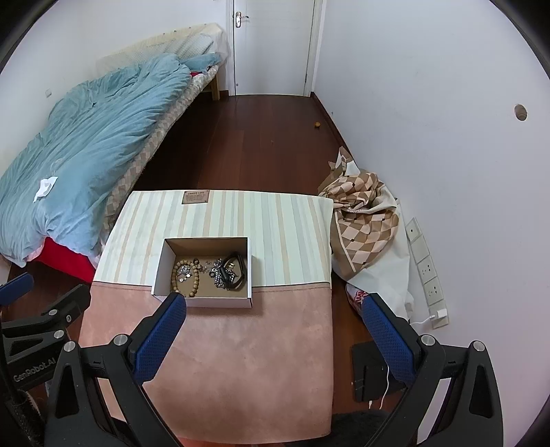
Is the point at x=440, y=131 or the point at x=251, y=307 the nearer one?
The point at x=251, y=307.
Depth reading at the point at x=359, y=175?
83.4 centimetres.
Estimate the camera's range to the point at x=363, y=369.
65.5 centimetres.
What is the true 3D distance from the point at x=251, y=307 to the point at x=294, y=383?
17.0 centimetres.
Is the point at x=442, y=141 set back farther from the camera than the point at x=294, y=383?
Yes.
